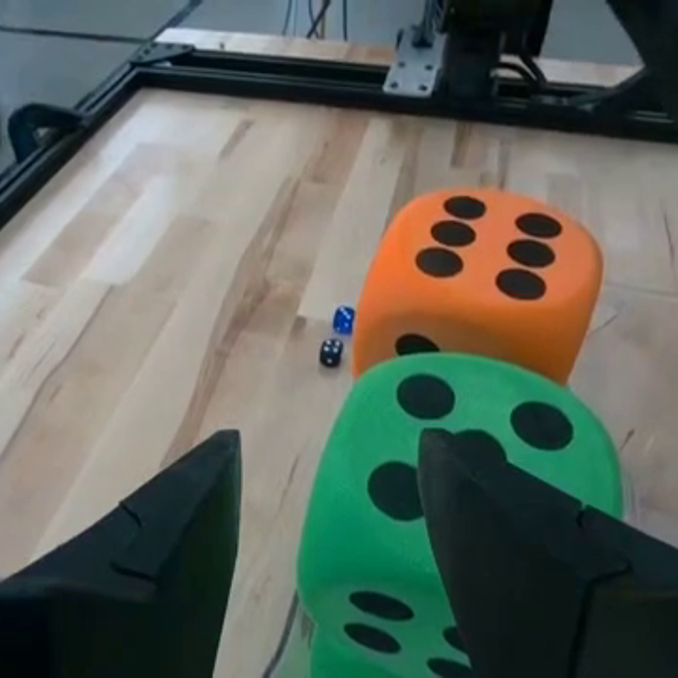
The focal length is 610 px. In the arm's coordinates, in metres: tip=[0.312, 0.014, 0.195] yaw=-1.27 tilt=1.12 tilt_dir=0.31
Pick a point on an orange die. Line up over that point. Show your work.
Orange die: pixel (484, 275)
Where the gripper would land: (325, 586)
Error right in the picture ≈ 0.061 m
Error up in the picture ≈ 0.103 m
Picture right, in the arm's axes = (cos(yaw), sin(yaw)) = (cos(-1.27), sin(-1.27)) = (0.296, -0.955)
Picture up, in the arm's axes = (-sin(yaw), cos(yaw)) = (0.955, 0.296)
Move = error right × picture right + error up × picture up = 0.061 × (0.296, -0.955) + 0.103 × (0.955, 0.296) = (0.116, -0.028) m
New position = tip + move = (0.312, 0.014) + (0.116, -0.028) = (0.428, -0.014) m
Distance to move = √(0.116² + (-0.028)²) = 0.119 m
Already lined up (within 0.02 m)? 0.119 ≥ 0.02, so no
